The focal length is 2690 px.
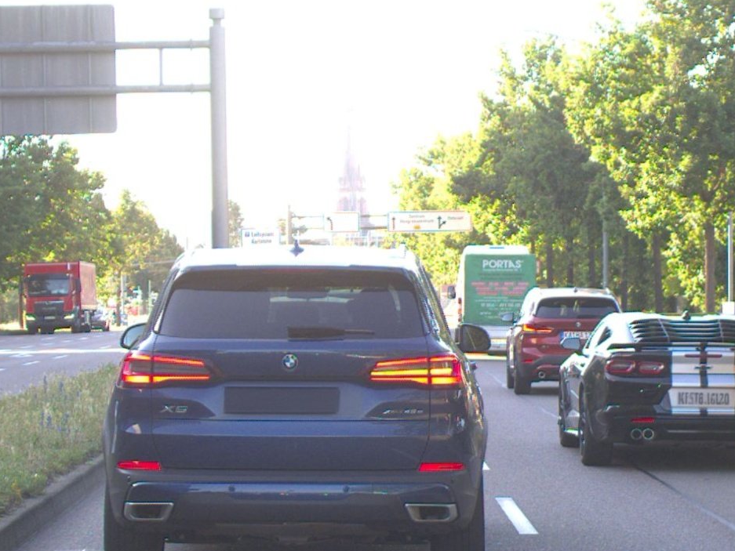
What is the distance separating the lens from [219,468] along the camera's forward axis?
1267 cm

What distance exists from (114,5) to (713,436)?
41.7 metres

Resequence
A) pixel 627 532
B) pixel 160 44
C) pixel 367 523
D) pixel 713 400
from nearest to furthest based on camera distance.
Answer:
pixel 367 523
pixel 627 532
pixel 713 400
pixel 160 44

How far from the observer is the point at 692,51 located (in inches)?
2429

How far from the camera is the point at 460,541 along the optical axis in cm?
1282

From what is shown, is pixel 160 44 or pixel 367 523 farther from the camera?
pixel 160 44

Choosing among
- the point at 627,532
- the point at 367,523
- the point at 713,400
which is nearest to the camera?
the point at 367,523

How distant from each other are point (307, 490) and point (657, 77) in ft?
172

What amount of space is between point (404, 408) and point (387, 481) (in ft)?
1.18

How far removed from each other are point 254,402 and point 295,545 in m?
0.86

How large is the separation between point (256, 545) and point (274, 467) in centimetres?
40

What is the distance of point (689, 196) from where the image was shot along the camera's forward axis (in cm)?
6579

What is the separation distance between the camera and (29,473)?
1849cm

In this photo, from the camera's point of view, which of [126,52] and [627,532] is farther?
[126,52]

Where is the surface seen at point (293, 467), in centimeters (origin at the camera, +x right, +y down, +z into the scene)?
(-35, 90, 1265)

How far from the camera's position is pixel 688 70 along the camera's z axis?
6459 cm

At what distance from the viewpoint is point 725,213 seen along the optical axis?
63988 millimetres

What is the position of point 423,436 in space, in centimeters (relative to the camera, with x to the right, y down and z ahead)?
(26, 76, 1272)

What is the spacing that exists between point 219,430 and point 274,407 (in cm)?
29

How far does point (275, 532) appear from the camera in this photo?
498 inches

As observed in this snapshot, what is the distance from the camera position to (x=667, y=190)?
72517 millimetres

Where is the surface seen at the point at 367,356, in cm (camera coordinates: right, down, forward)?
(0, 38, 1266)
